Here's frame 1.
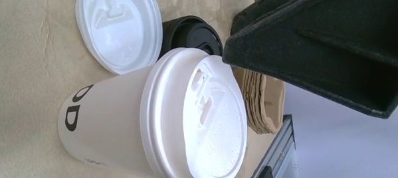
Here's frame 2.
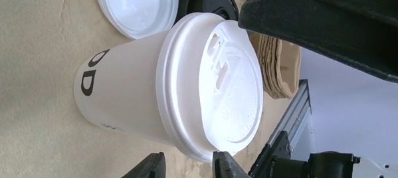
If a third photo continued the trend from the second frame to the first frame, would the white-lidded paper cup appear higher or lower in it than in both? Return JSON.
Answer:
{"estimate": "lower"}
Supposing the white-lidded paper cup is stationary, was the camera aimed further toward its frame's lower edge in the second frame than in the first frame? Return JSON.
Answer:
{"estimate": "yes"}
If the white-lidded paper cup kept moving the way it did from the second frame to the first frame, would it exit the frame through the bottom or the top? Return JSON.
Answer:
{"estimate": "the bottom"}
